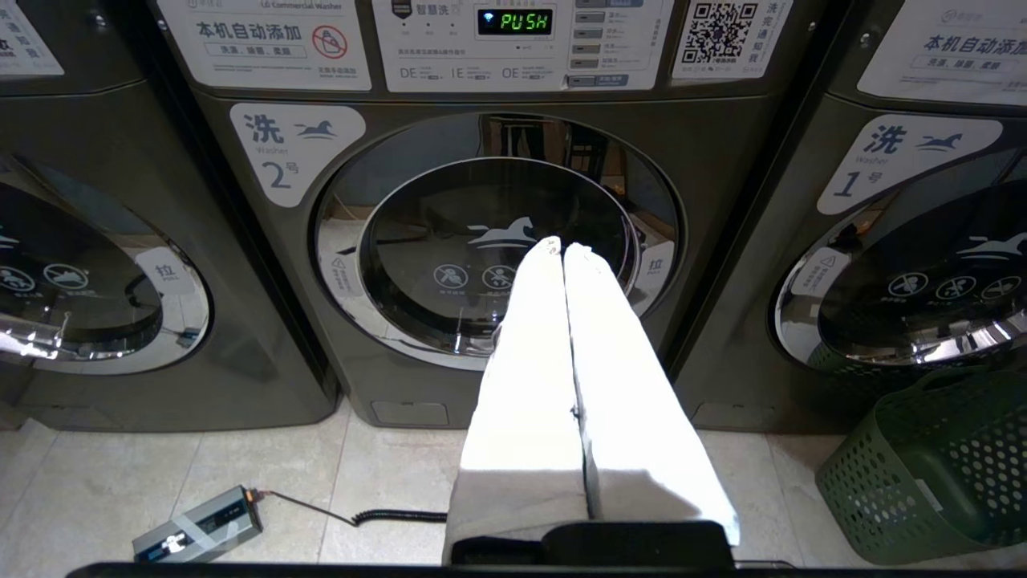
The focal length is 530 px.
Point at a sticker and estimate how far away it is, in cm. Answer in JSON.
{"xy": [254, 42], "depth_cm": 50.7}
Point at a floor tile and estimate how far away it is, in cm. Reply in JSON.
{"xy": [401, 462], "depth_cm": 119.5}
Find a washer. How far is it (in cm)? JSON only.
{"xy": [148, 323], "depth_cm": 88.5}
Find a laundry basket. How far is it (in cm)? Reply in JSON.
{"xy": [915, 496], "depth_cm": 88.0}
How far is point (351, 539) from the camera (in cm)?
109.1
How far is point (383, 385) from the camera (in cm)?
106.5
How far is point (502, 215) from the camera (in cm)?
72.3
